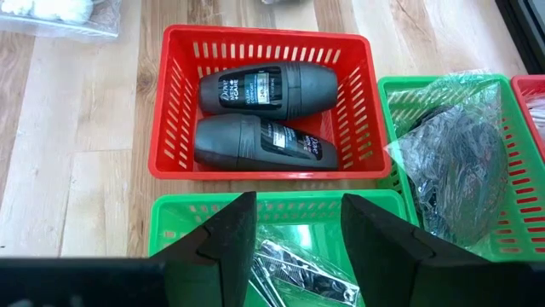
### In this picture, how far from the camera is the red basket @ (203, 49) in cm? Answer in a sentence.
Looking through the camera, the red basket @ (203, 49) is about 21.3 cm away.

### Estimate the red basket @ (203, 49)'s real width, not how big it looks in the image. Answer in cm. Answer in a sentence.
The width across the red basket @ (203, 49) works out to 15.1 cm.

